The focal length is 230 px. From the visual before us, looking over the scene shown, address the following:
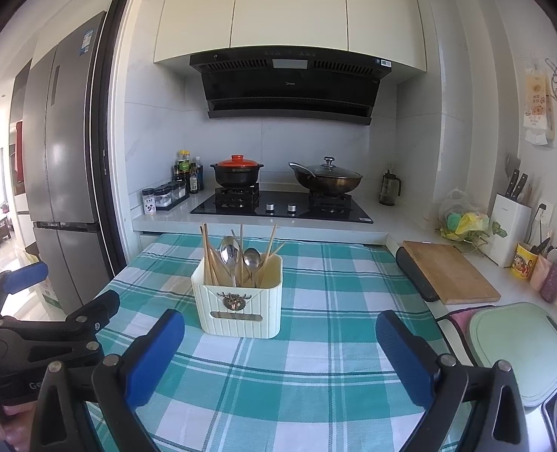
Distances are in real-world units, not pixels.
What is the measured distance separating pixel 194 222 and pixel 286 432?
0.752m

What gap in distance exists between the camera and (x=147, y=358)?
0.241 ft

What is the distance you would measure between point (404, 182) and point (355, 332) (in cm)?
93.5

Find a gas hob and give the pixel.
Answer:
(283, 207)

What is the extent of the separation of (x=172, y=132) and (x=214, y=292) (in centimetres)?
109.5

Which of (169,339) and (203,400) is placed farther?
(203,400)

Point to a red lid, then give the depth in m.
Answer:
[237, 162], 1.021 m

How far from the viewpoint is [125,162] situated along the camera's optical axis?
0.763 metres

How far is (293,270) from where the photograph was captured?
2.138 ft

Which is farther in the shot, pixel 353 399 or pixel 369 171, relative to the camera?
pixel 369 171

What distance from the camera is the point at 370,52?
0.727 metres

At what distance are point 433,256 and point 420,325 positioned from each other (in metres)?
0.248

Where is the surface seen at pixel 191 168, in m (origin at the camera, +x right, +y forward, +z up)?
(-0.487, 1.222, 0.332)

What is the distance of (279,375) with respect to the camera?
33.3cm

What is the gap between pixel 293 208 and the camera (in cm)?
93.6

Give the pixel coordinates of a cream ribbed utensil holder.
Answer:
(240, 307)

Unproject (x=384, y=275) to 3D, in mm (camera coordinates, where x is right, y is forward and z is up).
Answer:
(319, 632, -144)

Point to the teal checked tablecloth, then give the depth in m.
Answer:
[302,377], 0.328 m

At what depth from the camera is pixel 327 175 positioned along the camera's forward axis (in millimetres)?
923

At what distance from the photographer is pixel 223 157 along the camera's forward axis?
130.6 centimetres

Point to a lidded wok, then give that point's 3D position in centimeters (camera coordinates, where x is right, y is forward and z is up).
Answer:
(327,177), at (19.6, 91.0, 19.9)

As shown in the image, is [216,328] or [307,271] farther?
[307,271]

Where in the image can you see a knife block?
(510, 226)
